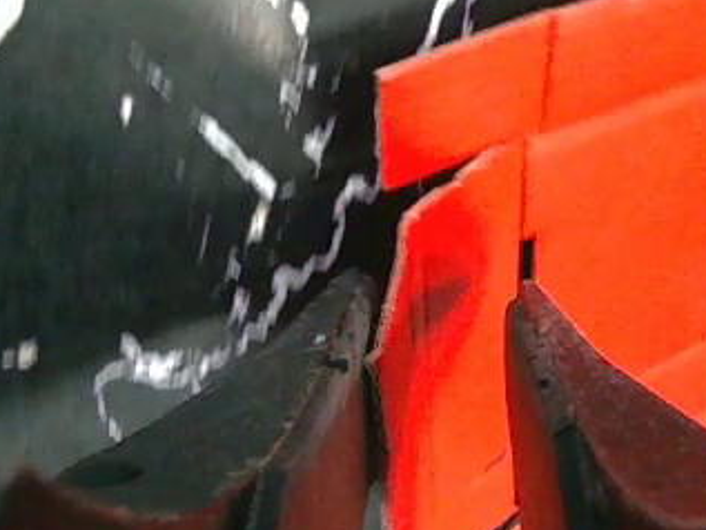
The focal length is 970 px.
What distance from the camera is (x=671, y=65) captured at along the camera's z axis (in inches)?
6.36

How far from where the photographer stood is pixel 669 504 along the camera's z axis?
0.217ft

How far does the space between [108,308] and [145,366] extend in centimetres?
1.3

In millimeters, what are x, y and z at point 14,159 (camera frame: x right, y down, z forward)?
(-43, -14, 129)

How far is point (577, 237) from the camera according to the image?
17.3 centimetres

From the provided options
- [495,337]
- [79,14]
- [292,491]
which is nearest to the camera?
[292,491]

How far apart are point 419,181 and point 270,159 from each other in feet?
0.085

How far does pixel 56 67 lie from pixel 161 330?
4.5cm

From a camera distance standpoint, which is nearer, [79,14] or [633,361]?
[79,14]

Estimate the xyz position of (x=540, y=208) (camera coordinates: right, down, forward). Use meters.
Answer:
(0.033, -0.010, 0.165)

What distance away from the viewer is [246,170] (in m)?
0.144

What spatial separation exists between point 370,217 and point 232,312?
0.027 m

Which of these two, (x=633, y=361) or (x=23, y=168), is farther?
(x=633, y=361)

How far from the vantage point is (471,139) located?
15.0cm

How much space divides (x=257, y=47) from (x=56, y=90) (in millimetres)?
27

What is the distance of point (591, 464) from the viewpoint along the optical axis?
0.252 feet

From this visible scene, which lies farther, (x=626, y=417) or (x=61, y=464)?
(x=61, y=464)

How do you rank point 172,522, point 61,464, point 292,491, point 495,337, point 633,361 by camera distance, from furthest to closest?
point 633,361 → point 495,337 → point 61,464 → point 292,491 → point 172,522

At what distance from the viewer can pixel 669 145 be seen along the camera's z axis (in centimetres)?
17.2

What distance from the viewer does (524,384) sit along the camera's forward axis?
113 millimetres

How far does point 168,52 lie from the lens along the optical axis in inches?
5.12

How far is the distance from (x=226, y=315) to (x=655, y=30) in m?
0.085

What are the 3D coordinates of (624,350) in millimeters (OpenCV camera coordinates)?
(56, 18, 197)
